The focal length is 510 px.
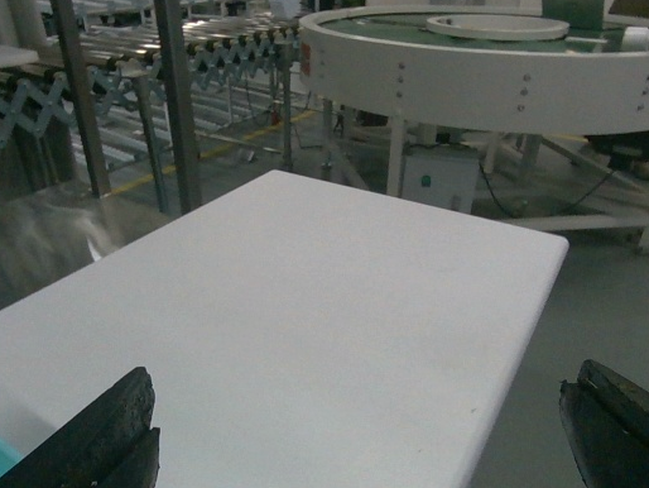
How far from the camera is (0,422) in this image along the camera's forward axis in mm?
409

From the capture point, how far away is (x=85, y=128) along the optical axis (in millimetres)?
1364

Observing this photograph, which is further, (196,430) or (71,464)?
(196,430)

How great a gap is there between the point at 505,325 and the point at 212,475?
0.322 meters

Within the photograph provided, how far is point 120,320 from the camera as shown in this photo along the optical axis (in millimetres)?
534

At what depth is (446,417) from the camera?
0.417 meters

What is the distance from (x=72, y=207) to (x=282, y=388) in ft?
3.927

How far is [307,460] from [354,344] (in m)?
0.143

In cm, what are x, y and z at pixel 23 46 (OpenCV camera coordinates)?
(-120.0, -79.1, 205.4)

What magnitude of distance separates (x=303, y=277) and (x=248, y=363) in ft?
0.516

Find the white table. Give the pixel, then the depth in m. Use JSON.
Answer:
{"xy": [321, 309], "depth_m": 0.554}

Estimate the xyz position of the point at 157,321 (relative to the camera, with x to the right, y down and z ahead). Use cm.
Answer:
(-17.5, 8.3, 53.5)

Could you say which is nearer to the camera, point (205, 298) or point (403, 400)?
point (403, 400)

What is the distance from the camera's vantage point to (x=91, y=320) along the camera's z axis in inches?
21.00

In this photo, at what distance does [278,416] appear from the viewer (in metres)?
0.419

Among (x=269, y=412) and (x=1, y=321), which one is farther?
(x=1, y=321)

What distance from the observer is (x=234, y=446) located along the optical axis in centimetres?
39.3

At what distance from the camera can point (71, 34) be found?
127.1 cm
